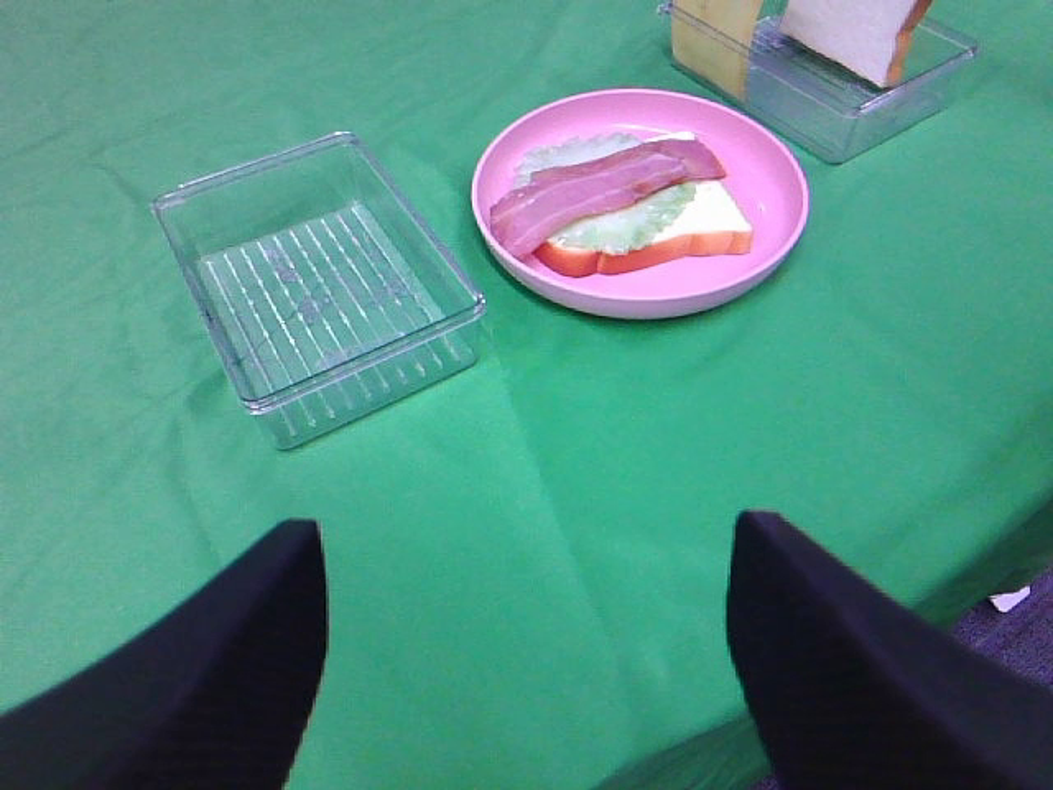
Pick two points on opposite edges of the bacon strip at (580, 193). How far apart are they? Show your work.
Physical size ≈ 15.8 cm
Edge pixels: (490, 229), (705, 144)
Size in the image = √((705 − 490)² + (229 − 144)²) = 231 px
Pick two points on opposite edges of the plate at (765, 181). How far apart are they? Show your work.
Physical size ≈ 20.7 cm
Edge pixels: (473, 204), (808, 204)
Size in the image = 808 − 473 = 335 px
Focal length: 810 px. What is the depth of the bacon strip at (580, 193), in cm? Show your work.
Depth = focal length × physical size ÷ size in the image = 810 × 15.8 ÷ 231 = 55.4 cm
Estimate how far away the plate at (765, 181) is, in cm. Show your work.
Depth = focal length × physical size ÷ size in the image = 810 × 20.7 ÷ 335 = 50.1 cm
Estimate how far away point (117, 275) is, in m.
0.521
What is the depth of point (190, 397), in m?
0.454
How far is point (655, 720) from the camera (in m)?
0.337
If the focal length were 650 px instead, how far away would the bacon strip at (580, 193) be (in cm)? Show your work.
Depth = focal length × physical size ÷ size in the image = 650 × 15.8 ÷ 231 = 44.5 cm
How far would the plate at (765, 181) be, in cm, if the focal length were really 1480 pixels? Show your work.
Depth = focal length × physical size ÷ size in the image = 1480 × 20.7 ÷ 335 = 91.5 cm
